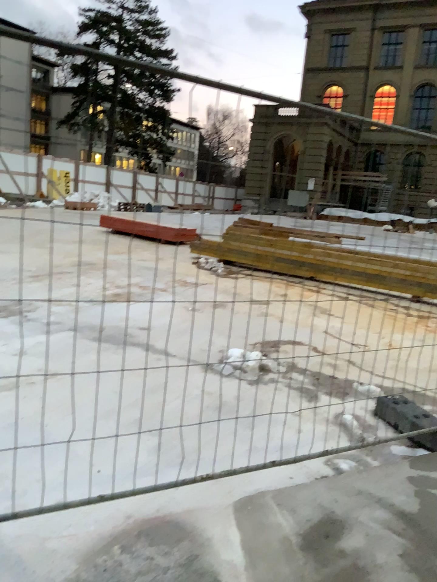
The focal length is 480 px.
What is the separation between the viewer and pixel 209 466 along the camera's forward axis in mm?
2592

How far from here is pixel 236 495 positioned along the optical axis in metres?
2.49

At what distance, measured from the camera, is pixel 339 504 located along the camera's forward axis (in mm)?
2471

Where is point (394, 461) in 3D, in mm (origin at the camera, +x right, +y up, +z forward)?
(1078, -1084, 2959)

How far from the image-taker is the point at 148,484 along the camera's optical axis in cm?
241

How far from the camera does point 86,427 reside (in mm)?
2895

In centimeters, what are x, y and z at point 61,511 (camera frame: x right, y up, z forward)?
(-71, -104, 220)

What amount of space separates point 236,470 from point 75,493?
86 centimetres

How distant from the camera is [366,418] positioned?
140 inches

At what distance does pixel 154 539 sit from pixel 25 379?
187 centimetres

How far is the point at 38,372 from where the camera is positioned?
12.1 ft

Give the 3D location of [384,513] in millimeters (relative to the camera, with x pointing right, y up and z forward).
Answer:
(837, -1150, 2422)

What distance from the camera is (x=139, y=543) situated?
2.11 metres

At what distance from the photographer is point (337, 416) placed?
3.54m
